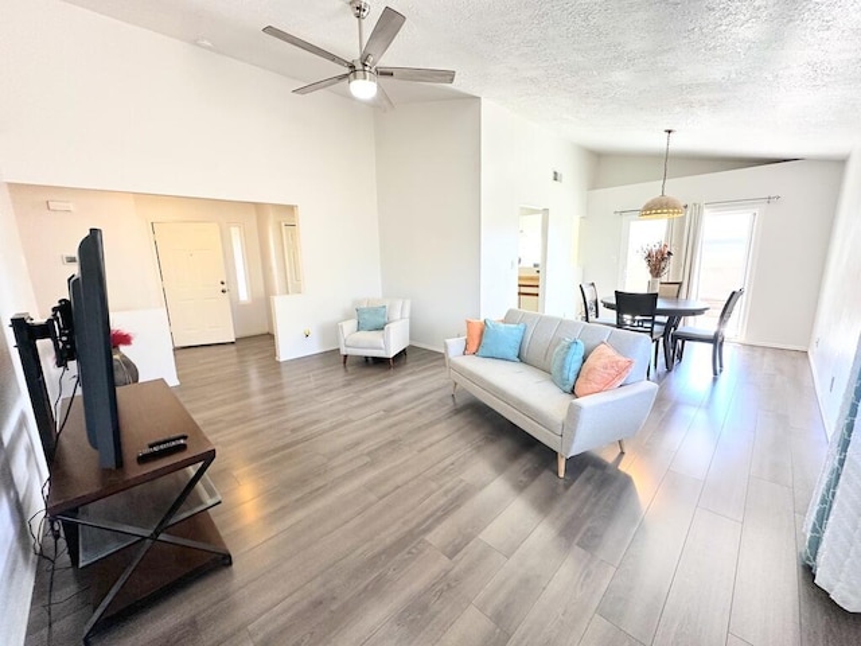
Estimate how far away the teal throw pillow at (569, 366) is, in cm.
263.7
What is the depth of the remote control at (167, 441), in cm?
161.0
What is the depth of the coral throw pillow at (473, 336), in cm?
355.9
